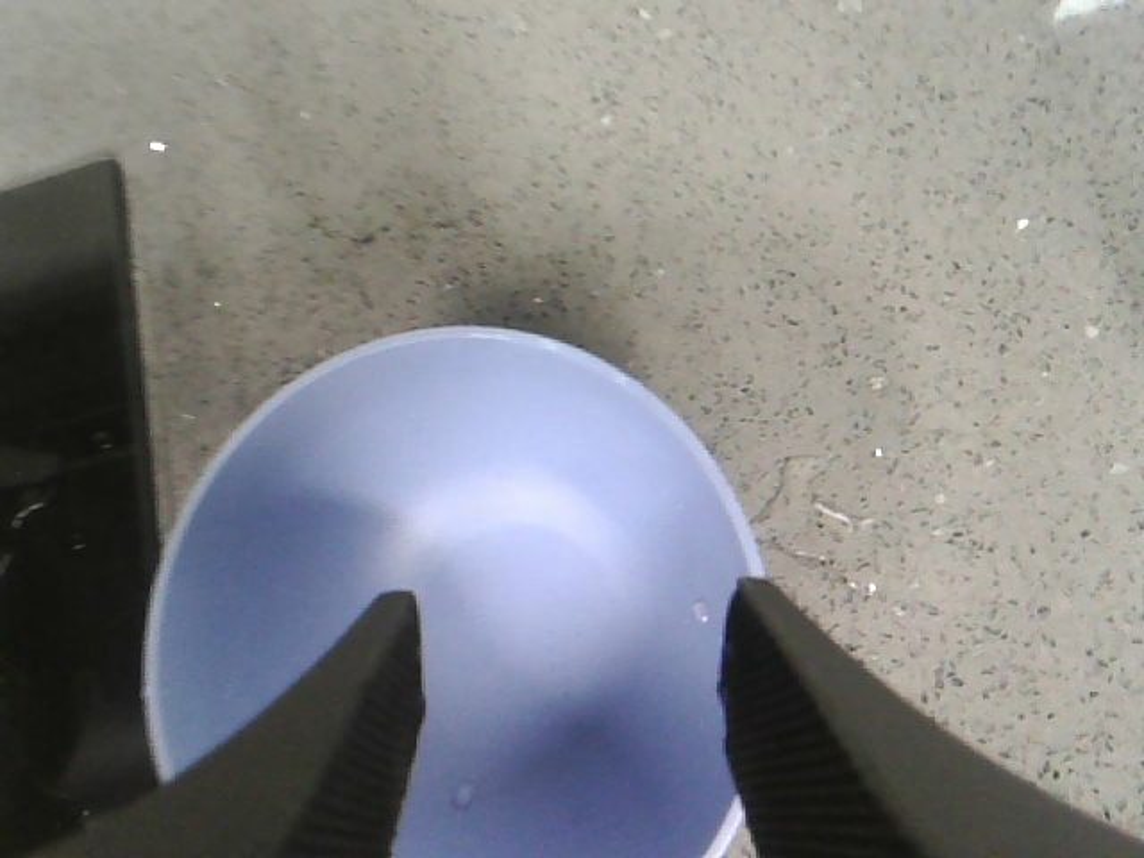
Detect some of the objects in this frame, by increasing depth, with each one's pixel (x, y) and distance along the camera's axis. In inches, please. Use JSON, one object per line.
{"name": "light blue bowl", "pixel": [572, 555], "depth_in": 10.6}
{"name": "black plastic object", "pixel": [79, 540], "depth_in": 12.0}

